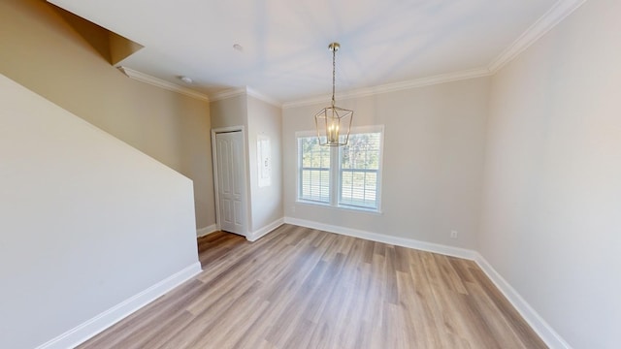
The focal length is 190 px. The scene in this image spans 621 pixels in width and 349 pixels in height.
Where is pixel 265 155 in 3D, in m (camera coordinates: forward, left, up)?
(3.82, 0.90, 0.38)

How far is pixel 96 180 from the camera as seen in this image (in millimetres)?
1679

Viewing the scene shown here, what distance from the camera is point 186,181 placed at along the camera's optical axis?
2.43 m

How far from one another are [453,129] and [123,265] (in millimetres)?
4358

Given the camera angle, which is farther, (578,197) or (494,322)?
(494,322)

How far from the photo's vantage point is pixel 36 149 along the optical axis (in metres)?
1.38

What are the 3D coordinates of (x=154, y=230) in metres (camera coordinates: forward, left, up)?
(2.10, 1.71, -0.61)

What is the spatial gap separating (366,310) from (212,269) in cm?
202

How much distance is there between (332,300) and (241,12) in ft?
9.54

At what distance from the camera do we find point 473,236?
112 inches

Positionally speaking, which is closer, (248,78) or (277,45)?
(277,45)

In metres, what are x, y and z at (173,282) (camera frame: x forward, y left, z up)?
(2.27, 1.63, -1.28)

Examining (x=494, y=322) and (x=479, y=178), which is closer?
(x=494, y=322)

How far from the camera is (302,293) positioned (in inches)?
86.6

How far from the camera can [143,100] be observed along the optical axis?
291 centimetres

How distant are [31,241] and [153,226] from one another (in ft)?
2.55

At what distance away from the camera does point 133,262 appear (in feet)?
6.32

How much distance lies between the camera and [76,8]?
1597mm

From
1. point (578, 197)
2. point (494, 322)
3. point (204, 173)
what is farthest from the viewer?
point (204, 173)

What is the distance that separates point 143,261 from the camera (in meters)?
2.00

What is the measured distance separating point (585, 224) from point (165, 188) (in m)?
3.71

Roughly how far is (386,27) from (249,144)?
2562mm

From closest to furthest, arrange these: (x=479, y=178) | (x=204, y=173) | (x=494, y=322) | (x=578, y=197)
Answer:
1. (x=578, y=197)
2. (x=494, y=322)
3. (x=479, y=178)
4. (x=204, y=173)
